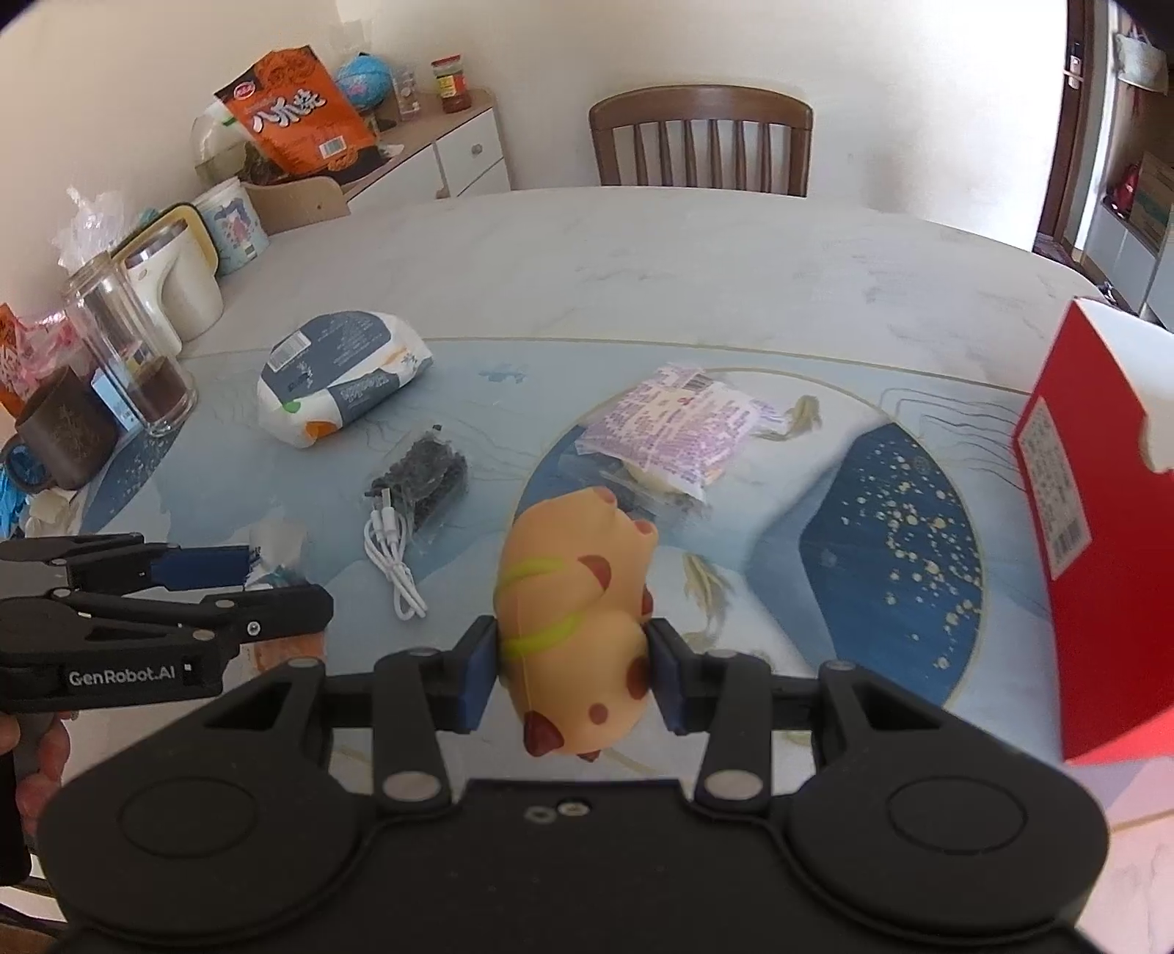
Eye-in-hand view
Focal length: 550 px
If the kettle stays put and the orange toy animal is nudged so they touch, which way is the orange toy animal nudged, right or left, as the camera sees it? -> Left
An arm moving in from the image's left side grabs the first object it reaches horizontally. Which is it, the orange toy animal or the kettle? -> The kettle
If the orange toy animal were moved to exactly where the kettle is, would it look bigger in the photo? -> No
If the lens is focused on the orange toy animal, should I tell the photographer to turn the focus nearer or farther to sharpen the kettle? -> Farther
